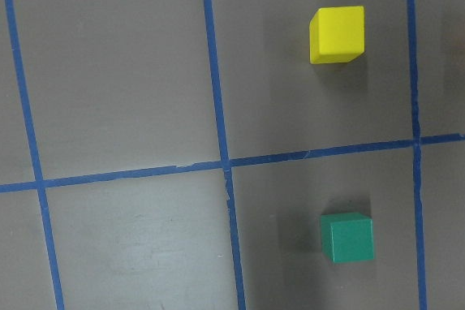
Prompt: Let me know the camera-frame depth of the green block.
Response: 0.439 metres from the camera.

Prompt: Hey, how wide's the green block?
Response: About 0.059 metres.

